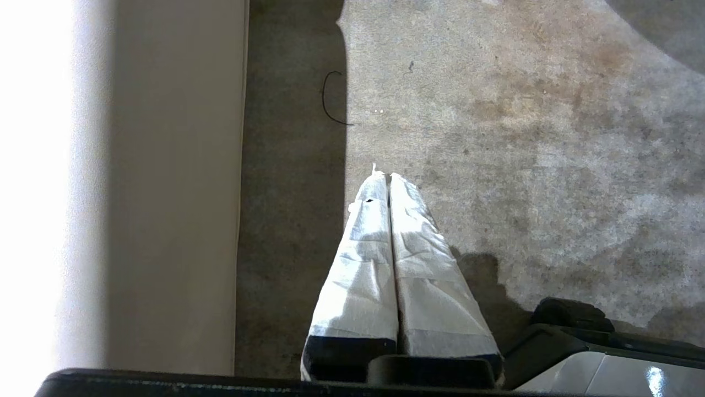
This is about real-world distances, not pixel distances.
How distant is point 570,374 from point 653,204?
1.375ft

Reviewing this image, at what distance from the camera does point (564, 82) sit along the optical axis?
0.596 m

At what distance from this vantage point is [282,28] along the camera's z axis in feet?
1.965

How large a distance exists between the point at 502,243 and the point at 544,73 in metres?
0.297

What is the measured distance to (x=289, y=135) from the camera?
600mm

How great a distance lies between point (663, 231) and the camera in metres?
0.597

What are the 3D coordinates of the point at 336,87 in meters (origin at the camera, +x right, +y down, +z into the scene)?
(-0.027, -0.198, 0.600)

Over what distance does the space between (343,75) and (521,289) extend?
46.9 cm

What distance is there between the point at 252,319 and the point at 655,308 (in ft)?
2.241

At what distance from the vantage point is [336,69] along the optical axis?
1.968ft

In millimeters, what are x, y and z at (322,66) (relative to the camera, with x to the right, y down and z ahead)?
(-51, -234, 600)

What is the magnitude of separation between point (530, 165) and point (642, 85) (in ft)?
0.760

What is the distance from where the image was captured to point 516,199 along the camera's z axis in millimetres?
600

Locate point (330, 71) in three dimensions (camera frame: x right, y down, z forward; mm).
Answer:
(-38, -225, 600)

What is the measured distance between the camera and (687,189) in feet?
1.950

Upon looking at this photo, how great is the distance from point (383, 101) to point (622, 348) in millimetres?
458

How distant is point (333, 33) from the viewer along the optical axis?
1.967ft

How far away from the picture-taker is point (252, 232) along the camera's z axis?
1.972ft
